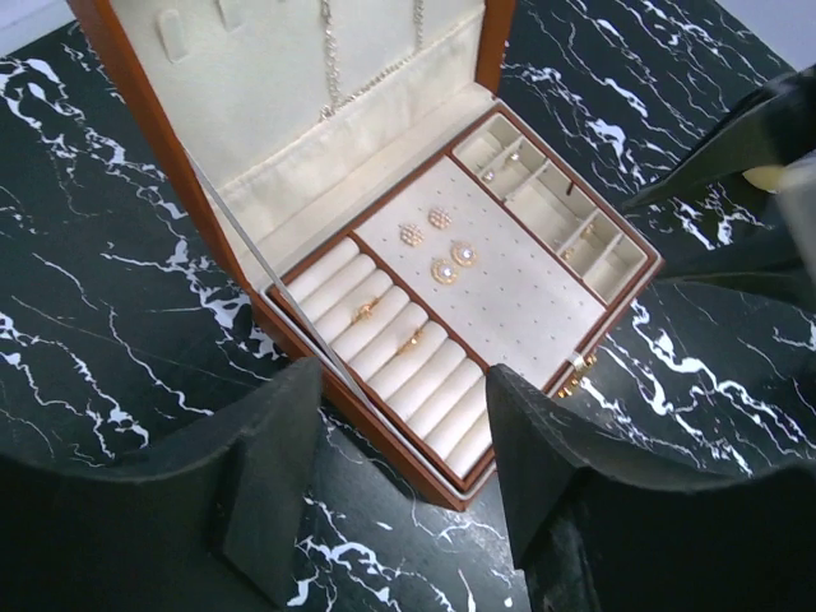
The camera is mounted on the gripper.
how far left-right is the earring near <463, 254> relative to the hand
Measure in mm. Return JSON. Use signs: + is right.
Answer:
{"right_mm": 34}
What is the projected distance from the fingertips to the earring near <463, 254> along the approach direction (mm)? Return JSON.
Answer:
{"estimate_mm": 147}
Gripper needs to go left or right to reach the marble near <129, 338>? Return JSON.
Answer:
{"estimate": "left"}
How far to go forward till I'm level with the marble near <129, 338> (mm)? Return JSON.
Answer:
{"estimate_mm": 106}
